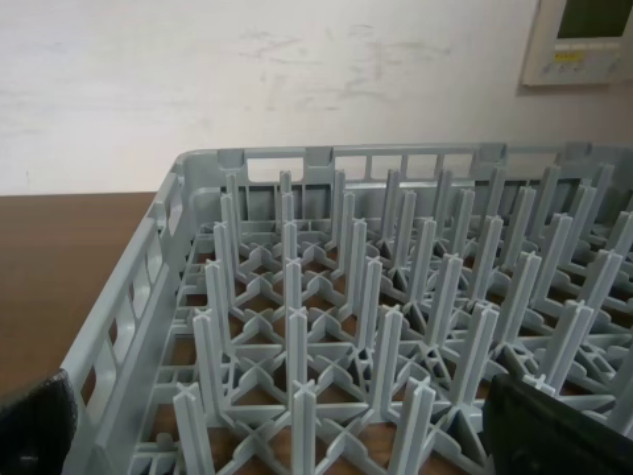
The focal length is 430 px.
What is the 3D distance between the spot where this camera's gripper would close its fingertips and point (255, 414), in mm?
197

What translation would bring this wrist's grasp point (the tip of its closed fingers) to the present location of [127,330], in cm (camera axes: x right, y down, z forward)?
(-11.0, 2.4, 16.4)

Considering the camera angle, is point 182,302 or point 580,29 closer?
point 182,302

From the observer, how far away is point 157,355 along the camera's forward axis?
0.298 metres

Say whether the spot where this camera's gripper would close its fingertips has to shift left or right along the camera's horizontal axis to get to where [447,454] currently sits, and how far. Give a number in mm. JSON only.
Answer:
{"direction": "right", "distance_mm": 86}

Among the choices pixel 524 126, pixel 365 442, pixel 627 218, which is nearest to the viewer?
pixel 365 442

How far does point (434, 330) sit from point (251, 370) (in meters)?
0.141

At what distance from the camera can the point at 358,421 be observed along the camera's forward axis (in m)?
0.272

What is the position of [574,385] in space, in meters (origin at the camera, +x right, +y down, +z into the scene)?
(0.179, 0.104, 0.315)

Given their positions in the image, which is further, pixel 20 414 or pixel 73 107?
pixel 73 107

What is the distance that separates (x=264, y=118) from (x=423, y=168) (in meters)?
0.233

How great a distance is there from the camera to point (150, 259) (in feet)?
1.026

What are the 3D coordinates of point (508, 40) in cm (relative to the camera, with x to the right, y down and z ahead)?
(24.5, -25.4, 57.0)

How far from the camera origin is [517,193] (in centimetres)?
50.5

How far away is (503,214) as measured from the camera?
50.7cm

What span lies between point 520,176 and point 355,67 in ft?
0.799

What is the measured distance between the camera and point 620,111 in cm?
63.3

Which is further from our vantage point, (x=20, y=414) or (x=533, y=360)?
(x=533, y=360)

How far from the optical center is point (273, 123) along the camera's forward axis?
58.9 cm

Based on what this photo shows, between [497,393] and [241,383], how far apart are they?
226 millimetres

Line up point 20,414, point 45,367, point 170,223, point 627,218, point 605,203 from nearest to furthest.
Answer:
1. point 20,414
2. point 45,367
3. point 170,223
4. point 627,218
5. point 605,203

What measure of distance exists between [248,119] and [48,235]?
29.8 centimetres

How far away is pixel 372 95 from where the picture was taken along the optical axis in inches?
23.08

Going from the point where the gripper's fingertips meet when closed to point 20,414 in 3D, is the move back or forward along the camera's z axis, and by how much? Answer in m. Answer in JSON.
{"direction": "back", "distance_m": 0.023}

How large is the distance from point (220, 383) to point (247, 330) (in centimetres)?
6.7

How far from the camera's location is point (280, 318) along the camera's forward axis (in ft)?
1.170

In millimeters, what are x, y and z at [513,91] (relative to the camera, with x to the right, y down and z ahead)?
(266, -198, 603)
